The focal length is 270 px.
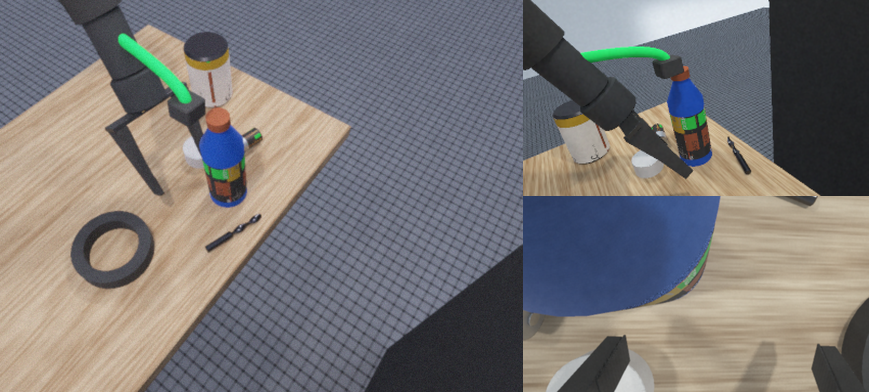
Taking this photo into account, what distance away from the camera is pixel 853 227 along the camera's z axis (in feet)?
0.57

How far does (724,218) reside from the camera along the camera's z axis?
17.4 cm

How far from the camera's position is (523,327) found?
15.7 cm

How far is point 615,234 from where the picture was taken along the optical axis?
0.131 ft

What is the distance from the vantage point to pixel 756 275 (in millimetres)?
174

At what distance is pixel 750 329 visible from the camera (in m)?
0.17

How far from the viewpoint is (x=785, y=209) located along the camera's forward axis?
0.570ft

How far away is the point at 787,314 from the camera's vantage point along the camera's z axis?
0.567 ft
